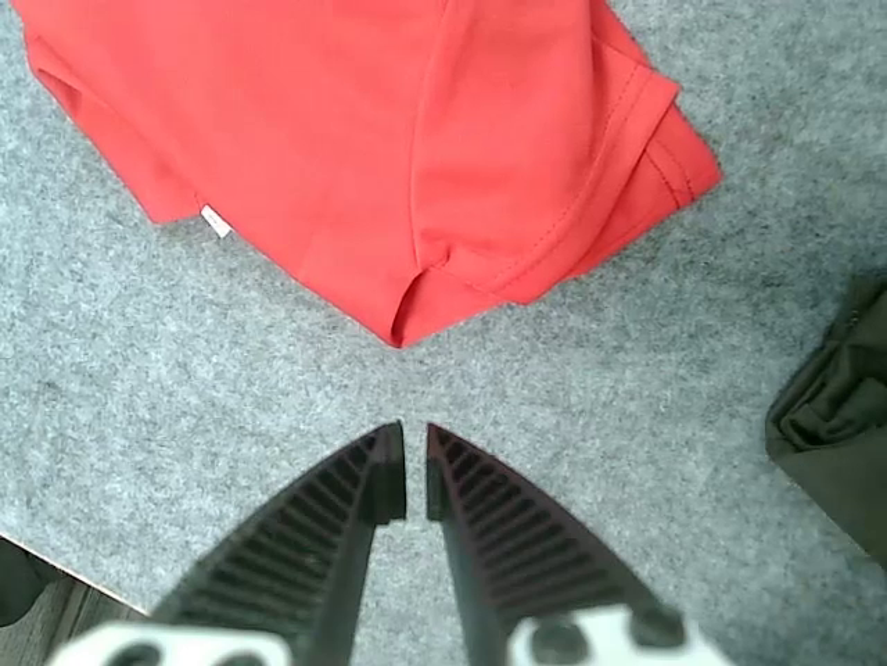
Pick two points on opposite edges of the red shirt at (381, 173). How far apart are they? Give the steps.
Actual size ≈ 23.0 cm
Endpoints: (117, 173), (718, 173)
Size in the image = 718 - 117 = 601 px
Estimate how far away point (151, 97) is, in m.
0.212
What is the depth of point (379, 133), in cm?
20.4
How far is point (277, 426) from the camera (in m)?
0.265
